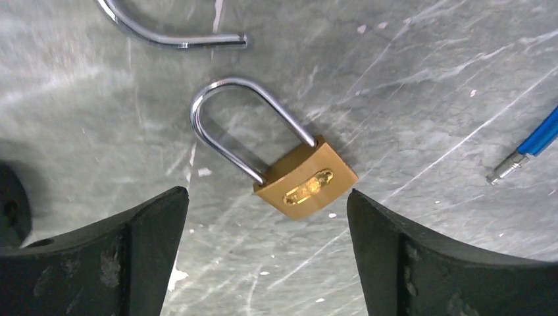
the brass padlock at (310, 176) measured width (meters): 0.047
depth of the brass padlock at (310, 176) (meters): 0.179
